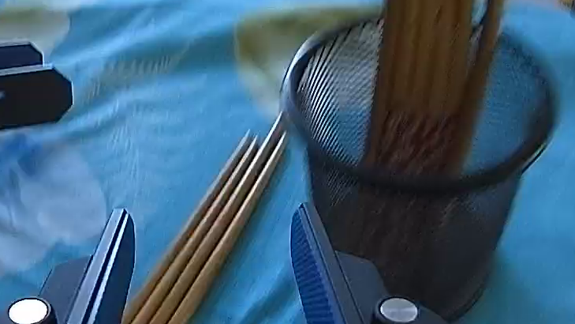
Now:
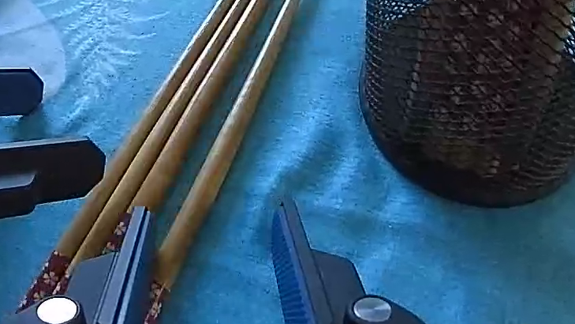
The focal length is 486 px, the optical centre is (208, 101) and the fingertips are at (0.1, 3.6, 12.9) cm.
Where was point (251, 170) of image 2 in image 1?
[232, 302]
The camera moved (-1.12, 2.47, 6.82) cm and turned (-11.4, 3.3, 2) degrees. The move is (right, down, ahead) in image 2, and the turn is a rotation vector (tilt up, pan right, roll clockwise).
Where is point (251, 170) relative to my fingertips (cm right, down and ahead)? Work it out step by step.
Same point in image 1: (232, 302)
Lens distortion: too large to triangulate
Depth: about 13.9 cm
Right of the camera = (x - centre x) * depth / focal length = (251 - 208) * 13.9 / 486 = 1.2 cm
Down from the camera = (y - centre y) * depth / focal length = (170 - 101) * 13.9 / 486 = 2.0 cm
From the fingertips = (right, down, depth) - fingertips = (1.2, 2.0, 13.9) - (0.1, 3.6, 12.9) = (1.1, -1.6, 1.0) cm
Would the fingertips close on that exact spot? maybe
